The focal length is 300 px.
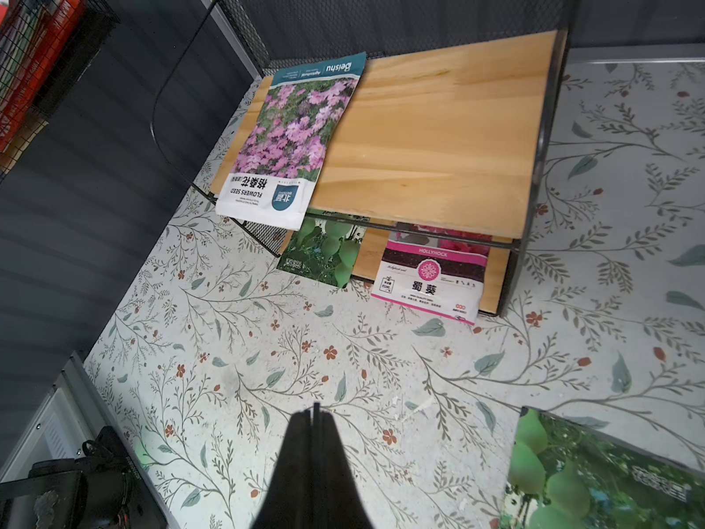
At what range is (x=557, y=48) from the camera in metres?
0.224

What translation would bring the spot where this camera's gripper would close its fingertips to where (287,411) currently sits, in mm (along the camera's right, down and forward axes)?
(-70, 120, 268)

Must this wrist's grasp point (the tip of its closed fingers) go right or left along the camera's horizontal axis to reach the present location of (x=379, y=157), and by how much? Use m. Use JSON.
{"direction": "right", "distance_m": 0.032}

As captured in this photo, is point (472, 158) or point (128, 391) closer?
point (472, 158)

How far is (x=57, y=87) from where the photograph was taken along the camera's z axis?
32.0cm

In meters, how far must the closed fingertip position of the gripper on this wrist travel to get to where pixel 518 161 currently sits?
0.193

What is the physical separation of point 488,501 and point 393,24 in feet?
2.043

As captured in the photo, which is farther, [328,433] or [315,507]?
[328,433]

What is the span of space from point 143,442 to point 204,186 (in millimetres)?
438

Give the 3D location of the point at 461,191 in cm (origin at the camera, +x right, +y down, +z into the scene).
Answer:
(7.1, -4.6, 20.7)

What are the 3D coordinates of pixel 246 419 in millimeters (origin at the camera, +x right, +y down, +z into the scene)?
(-140, 188, 375)

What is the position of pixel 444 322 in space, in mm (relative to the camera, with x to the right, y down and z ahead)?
(99, 60, 346)

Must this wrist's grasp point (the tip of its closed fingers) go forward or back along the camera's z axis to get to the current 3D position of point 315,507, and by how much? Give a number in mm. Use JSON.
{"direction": "back", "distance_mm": 33}

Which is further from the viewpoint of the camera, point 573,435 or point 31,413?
point 31,413

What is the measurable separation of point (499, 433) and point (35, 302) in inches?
28.69

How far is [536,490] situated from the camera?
0.897ft

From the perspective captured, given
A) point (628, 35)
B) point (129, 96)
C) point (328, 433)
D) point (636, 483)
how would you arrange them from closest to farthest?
point (328, 433) → point (636, 483) → point (628, 35) → point (129, 96)

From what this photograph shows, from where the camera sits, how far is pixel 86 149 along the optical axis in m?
0.457

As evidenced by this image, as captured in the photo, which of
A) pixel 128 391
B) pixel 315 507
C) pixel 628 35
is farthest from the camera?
pixel 128 391

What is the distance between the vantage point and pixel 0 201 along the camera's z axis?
1.266 feet

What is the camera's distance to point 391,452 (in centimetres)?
31.3

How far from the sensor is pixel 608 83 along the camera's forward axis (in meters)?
0.379

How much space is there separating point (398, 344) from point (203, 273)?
351 mm

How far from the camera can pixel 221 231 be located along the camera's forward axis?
51.5cm

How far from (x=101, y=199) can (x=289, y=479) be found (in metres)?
0.651

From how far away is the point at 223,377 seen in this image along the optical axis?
0.409m

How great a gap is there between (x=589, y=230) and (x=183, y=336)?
1.804 ft
